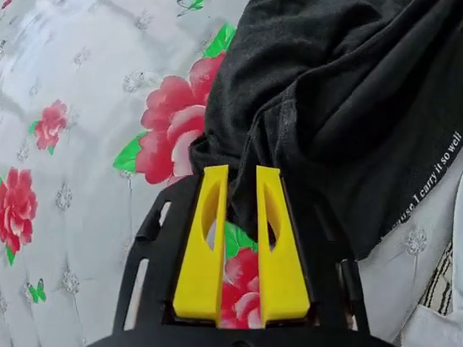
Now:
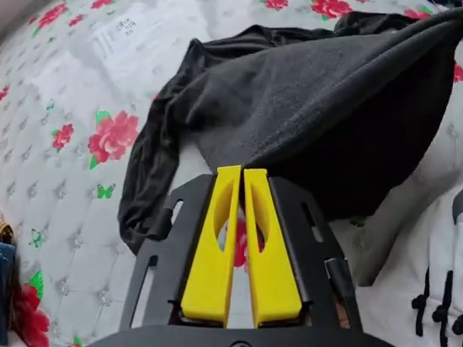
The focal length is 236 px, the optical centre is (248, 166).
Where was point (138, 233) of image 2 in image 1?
hidden
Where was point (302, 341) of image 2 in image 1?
on the gripper
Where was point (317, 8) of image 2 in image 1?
out of view
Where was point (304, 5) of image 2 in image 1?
out of view
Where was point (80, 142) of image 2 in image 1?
out of view
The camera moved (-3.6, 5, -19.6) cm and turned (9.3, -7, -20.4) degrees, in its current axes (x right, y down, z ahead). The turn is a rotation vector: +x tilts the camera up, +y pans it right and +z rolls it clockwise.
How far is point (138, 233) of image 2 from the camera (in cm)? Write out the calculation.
Same point in image 1: hidden, so can't triangulate
Depth by eye ≈ 37.0 cm
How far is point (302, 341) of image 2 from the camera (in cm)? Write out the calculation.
Same point in image 1: it moves with the camera, so can't triangulate
Depth by eye ≈ 4.8 cm
